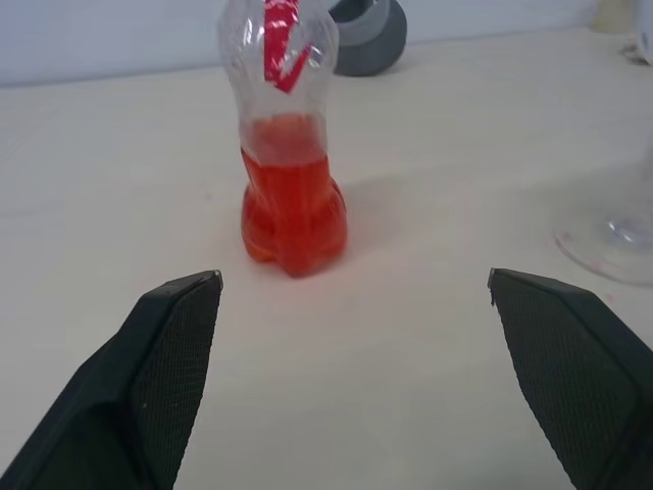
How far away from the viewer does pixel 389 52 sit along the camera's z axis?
46.7 cm

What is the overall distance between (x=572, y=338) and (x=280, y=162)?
150 mm

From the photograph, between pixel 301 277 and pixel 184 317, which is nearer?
pixel 184 317

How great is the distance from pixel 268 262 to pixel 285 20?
124mm

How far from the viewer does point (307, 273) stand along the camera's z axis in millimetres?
224

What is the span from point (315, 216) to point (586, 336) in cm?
15.6

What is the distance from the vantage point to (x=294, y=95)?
7.02 inches

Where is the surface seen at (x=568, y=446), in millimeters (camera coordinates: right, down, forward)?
(44, 36, 72)

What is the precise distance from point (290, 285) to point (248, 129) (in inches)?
3.28

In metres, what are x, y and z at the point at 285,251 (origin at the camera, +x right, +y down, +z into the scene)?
(-0.022, 0.002, 0.216)

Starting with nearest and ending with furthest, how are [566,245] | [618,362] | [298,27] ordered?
[618,362] → [298,27] → [566,245]

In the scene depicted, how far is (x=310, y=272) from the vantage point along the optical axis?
8.82 inches

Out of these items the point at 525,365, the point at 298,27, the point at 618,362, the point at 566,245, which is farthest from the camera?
the point at 566,245

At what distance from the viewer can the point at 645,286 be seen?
8.31 inches

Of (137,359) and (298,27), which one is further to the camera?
(298,27)

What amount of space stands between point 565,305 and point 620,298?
17.4 cm

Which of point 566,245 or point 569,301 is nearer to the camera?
point 569,301

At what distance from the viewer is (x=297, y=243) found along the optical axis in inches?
8.42

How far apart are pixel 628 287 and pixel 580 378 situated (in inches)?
7.32

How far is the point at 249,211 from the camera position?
0.22 meters

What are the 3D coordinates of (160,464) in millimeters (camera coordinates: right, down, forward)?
(-27, 36, 65)

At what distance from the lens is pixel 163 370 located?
0.07 m

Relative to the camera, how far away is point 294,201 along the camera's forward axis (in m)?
0.20
